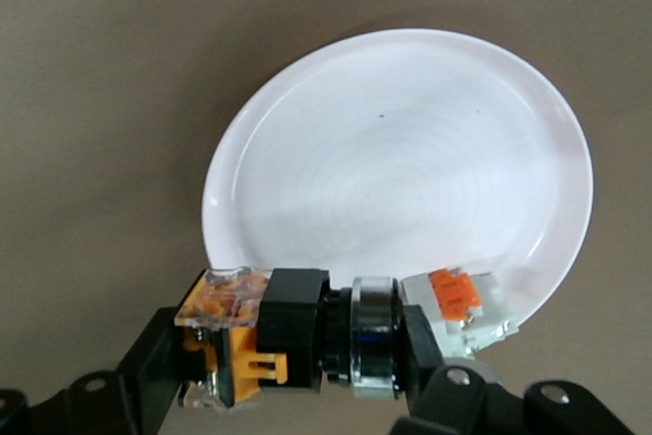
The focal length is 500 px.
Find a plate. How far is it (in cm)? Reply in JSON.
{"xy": [401, 154], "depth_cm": 24.0}
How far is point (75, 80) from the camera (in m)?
0.22
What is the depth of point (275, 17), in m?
0.22
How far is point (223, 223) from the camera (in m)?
0.24
